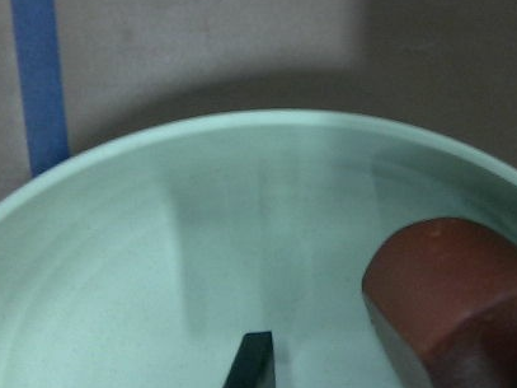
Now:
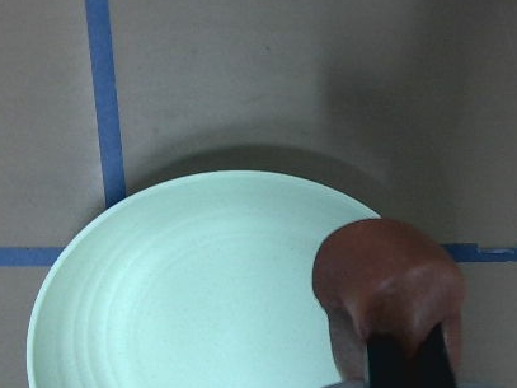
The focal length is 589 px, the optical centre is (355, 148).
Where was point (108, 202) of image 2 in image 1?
[35, 167]
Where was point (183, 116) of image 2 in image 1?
[186, 4]
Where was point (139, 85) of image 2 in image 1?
out of view
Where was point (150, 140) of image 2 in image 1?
[120, 49]
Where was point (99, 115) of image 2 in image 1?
out of view
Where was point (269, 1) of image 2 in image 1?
out of view
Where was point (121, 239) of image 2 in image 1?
[59, 239]
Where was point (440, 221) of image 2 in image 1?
out of view
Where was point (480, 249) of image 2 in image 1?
out of view
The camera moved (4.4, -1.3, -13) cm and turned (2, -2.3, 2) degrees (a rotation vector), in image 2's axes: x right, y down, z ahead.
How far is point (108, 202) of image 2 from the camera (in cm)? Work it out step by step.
Match in image 1: (35, 167)
Lens distortion: small
Corrected for the turn = (35, 167) rotated by (-2, 2.3, -2) degrees = (66, 198)
Disparity in x = 66 - 108 = -42 px
Pixels from centre = 66 - 355 = -289 px
Depth = (focal length * move right - pixels from centre * move ahead) / disparity = (589 * 4.4 - (-289) * (-13)) / (-42) = (2591.6 - 3757) / (-42) = -1165.4 / (-42) = 27.7 cm
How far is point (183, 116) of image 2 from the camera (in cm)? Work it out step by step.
Match in image 1: (186, 4)
Lens distortion: small
Corrected for the turn = (186, 4) rotated by (-2, 2.3, -2) degrees = (208, 32)
Disparity in y = 32 - 116 = -84 px
Pixels from centre = 32 - 148 = -116 px
Depth = (focal length * move down - pixels from centre * move ahead) / disparity = (589 * (-1.3) - (-116) * (-13)) / (-84) = (-765.7 - 1508) / (-84) = -2273.7 / (-84) = 27.1 cm
